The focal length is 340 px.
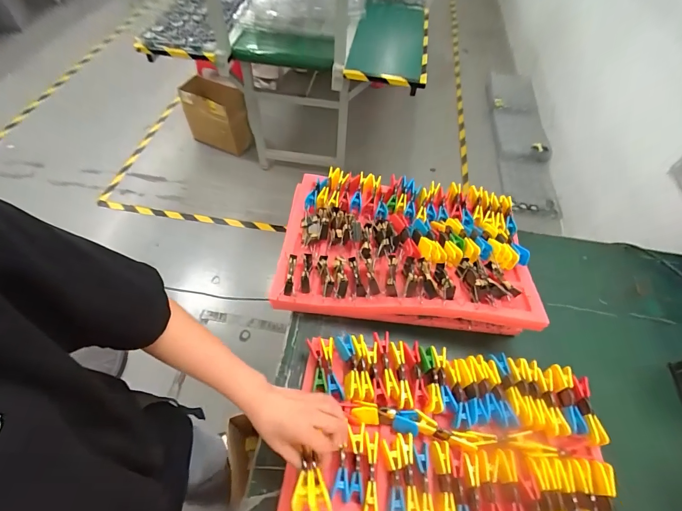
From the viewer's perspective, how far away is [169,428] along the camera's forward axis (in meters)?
0.47

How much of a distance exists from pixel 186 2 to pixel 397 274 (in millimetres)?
1800

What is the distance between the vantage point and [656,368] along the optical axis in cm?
70.6

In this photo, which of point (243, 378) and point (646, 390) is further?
point (646, 390)

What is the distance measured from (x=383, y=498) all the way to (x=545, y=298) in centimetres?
52.3

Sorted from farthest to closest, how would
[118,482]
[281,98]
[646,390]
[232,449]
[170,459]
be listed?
[281,98]
[232,449]
[646,390]
[170,459]
[118,482]

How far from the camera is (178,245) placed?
1820 millimetres

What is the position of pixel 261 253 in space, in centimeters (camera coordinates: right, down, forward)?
(-41.7, -0.9, 178.2)

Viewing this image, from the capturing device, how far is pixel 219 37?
1.43m

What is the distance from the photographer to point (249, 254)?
1.80 metres

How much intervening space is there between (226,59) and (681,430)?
1.69 m

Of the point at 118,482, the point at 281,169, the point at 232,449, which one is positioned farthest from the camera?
the point at 281,169

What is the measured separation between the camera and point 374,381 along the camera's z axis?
57.0cm

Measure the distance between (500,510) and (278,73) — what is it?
243.7 centimetres

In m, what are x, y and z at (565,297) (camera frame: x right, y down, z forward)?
(0.490, 0.092, 0.740)

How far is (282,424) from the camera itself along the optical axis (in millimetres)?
431

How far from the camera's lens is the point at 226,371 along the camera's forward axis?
43.1 cm

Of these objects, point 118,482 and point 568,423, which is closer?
point 118,482

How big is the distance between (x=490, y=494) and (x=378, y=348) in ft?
0.85

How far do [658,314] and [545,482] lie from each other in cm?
49.8

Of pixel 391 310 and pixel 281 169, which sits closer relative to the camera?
pixel 391 310

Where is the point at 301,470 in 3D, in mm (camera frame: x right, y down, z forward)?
(-51, 281, 443)

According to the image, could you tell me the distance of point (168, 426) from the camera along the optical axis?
1.553ft
